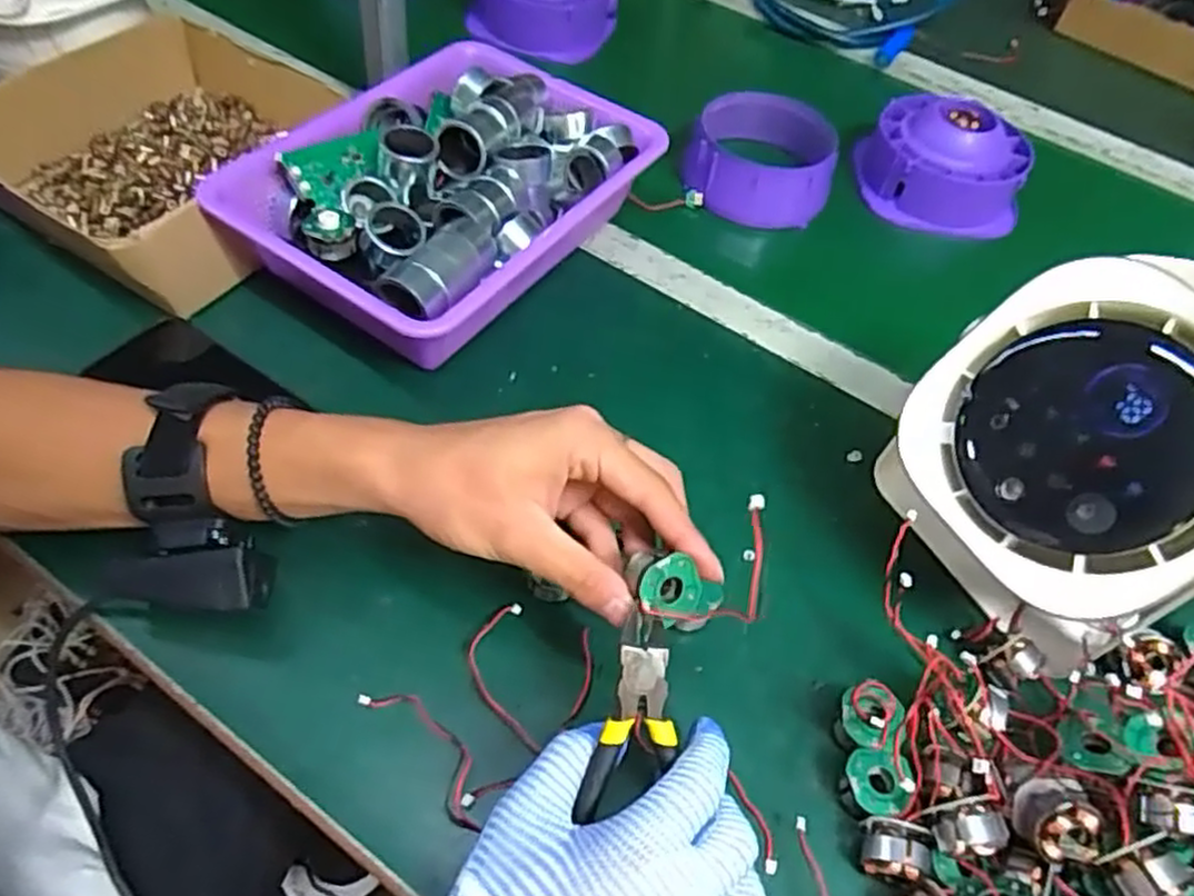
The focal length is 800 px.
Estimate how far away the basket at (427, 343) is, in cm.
55.9
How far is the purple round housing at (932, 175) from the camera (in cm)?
69.0
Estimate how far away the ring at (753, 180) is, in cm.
66.5
